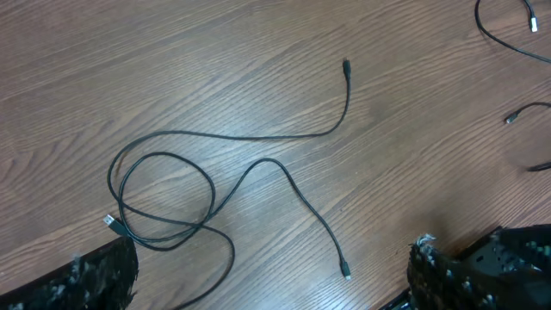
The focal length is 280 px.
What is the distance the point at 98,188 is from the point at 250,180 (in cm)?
23.5

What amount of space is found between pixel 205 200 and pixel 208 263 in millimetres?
99

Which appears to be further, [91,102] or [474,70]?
[474,70]

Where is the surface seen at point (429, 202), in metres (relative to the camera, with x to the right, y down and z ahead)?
(0.287, 0.089, 0.525)

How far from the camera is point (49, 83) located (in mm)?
432

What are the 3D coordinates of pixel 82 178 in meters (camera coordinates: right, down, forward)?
(-0.298, 0.035, 0.425)

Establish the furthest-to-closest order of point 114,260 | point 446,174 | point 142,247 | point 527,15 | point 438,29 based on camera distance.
point 527,15 → point 438,29 → point 446,174 → point 142,247 → point 114,260

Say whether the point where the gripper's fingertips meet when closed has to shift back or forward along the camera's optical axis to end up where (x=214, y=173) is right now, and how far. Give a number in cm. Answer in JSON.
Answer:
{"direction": "forward", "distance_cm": 36.6}

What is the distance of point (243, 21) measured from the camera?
500mm

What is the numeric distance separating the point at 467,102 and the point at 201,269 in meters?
0.597

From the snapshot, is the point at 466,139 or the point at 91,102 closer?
the point at 91,102

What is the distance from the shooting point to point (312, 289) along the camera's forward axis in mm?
468

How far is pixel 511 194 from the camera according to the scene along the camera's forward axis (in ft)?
1.842

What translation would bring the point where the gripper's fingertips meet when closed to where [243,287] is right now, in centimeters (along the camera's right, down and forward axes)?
(-5.3, 17.8, 35.4)

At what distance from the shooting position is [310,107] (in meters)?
0.504

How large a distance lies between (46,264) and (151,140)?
0.761 ft

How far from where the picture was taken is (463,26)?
58.5 centimetres

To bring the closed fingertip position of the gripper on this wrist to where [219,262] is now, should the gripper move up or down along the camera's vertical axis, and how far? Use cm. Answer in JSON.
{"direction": "down", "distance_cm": 13.7}

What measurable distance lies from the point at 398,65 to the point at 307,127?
0.748 feet

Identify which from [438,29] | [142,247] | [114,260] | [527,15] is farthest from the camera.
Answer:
[527,15]

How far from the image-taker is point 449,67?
1.860ft

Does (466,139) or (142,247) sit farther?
(466,139)

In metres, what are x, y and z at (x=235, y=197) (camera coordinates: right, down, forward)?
(-0.068, 0.069, 0.462)

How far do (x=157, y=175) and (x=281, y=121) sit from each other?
0.221m

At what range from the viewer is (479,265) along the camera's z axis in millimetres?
503

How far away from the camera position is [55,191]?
0.417 metres

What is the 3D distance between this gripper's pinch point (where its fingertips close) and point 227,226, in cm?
37.7
